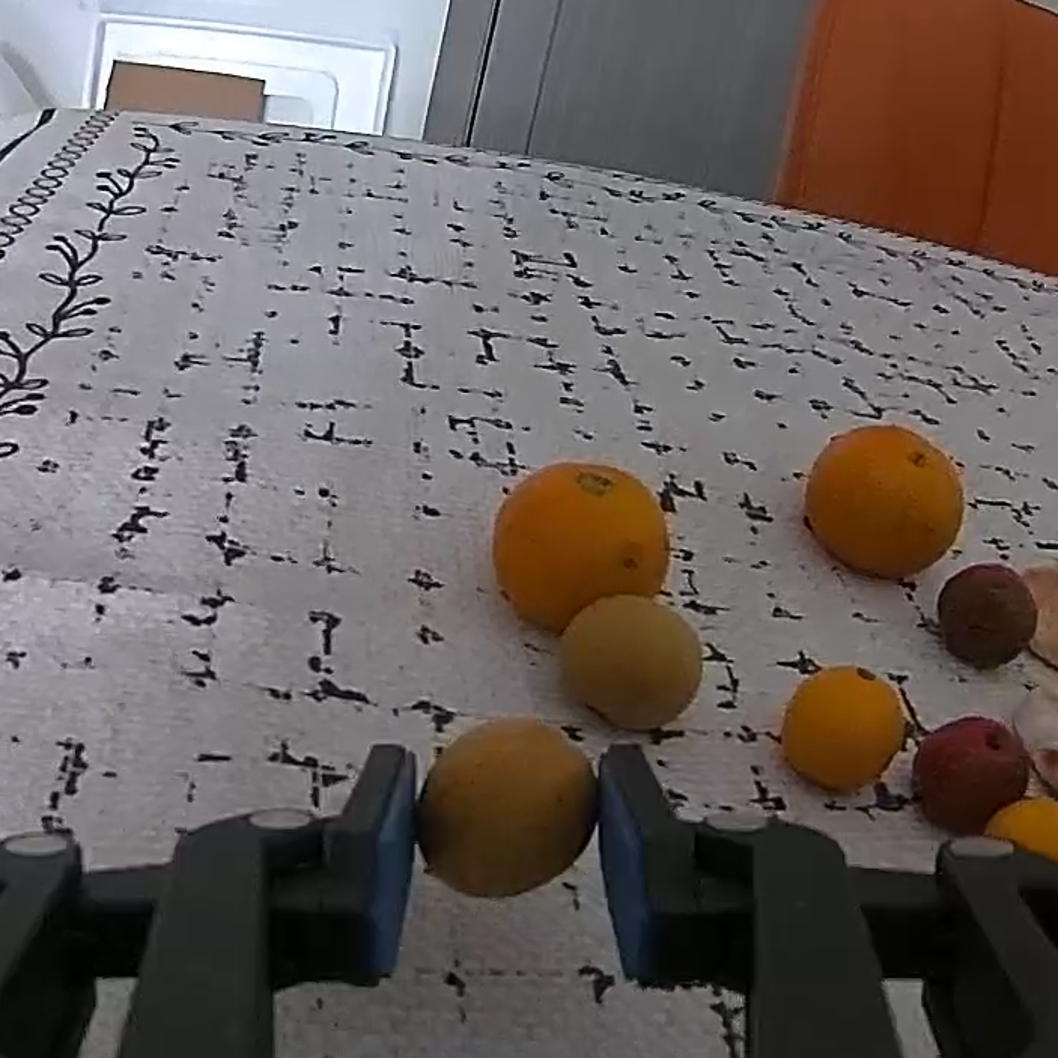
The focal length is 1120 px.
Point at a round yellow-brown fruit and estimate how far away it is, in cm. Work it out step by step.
Position in the image: (510, 802)
Edge pixels: (506, 720), (506, 896)
Apparent size = 896 − 720 = 176 px
Physical size ≈ 2.3 cm
Distance = focal length × physical size ÷ apparent size = 1120 × 2.3 ÷ 176 = 14.6 cm
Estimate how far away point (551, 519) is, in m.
0.230
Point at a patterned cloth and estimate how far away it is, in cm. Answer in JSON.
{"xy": [101, 510], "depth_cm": 23.5}
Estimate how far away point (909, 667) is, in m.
0.256
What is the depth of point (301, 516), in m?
0.250
